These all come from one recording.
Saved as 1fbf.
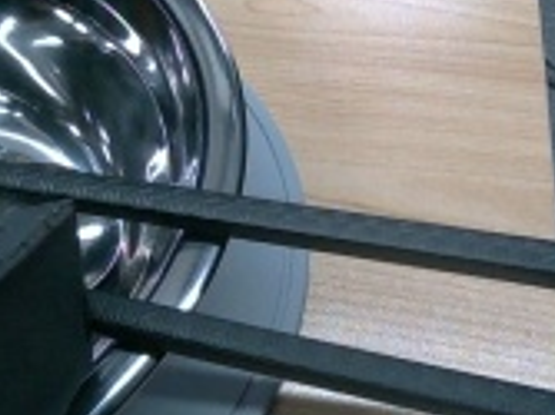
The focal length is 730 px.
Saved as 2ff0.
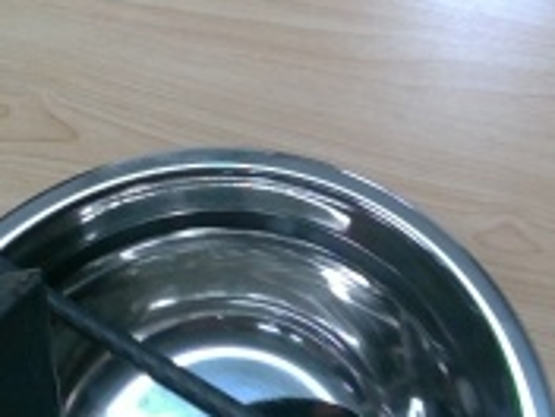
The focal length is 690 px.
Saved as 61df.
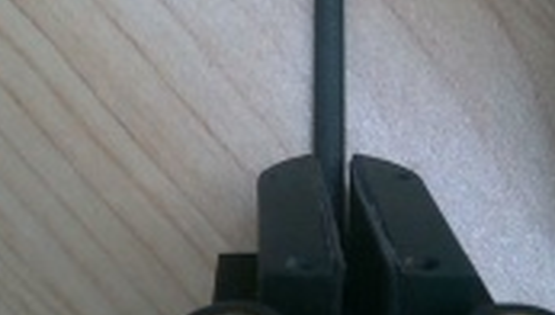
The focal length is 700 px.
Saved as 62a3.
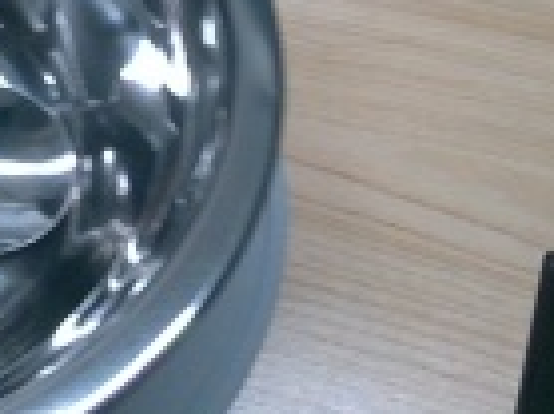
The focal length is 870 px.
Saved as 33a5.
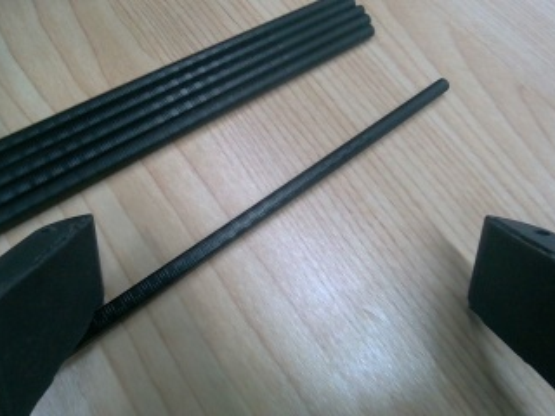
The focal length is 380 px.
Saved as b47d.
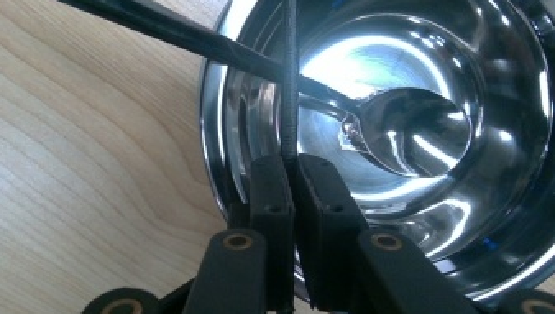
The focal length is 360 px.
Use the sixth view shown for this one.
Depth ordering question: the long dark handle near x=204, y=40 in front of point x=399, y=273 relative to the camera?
No

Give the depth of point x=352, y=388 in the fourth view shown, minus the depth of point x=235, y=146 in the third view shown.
4.5cm

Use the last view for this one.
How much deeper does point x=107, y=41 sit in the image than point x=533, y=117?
3.3cm

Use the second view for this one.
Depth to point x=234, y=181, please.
16.8cm

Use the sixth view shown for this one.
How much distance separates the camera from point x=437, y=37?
13.5cm

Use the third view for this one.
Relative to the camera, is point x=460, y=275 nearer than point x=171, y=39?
Yes

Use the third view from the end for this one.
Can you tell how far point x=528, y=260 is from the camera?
18.3cm

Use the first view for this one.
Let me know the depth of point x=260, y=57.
20.1cm

